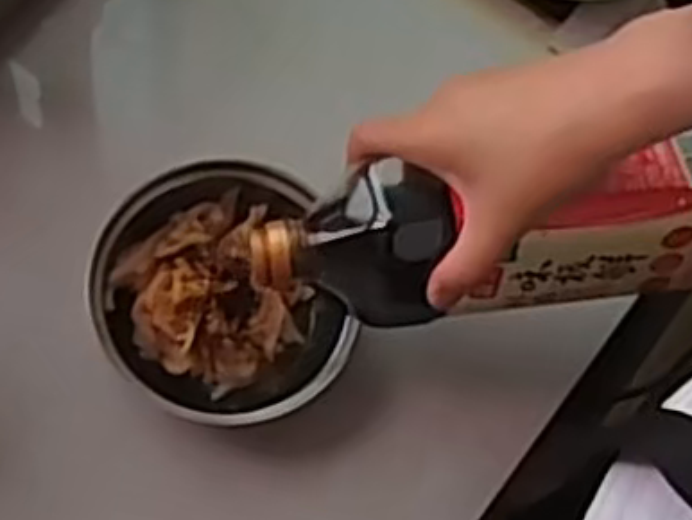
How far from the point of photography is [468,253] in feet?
1.648

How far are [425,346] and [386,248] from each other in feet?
0.407

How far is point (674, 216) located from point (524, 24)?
239 millimetres

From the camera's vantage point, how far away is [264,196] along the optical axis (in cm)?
63.0

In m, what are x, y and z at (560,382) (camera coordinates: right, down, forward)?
(0.115, 0.068, 0.625)

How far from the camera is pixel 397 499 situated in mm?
612

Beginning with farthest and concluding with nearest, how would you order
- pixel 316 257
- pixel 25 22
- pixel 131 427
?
pixel 25 22, pixel 131 427, pixel 316 257

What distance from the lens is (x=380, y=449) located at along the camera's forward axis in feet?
2.037

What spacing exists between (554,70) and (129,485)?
0.304 meters

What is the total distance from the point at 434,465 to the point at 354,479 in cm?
4.5

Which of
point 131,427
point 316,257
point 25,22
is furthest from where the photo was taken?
point 25,22

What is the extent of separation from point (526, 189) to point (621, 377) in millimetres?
179

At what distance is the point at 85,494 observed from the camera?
23.24 inches

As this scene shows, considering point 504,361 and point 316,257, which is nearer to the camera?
point 316,257

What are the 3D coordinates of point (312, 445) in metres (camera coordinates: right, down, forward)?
(-0.018, 0.103, 0.618)

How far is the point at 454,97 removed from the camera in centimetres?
50.8

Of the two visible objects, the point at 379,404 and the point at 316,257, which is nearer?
the point at 316,257

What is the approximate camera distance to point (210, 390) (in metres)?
0.599

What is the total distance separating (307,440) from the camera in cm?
61.9

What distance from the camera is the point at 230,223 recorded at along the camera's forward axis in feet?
2.054

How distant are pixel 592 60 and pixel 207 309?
0.225 meters

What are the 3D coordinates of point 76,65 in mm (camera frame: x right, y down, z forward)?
(-164, -118, 680)
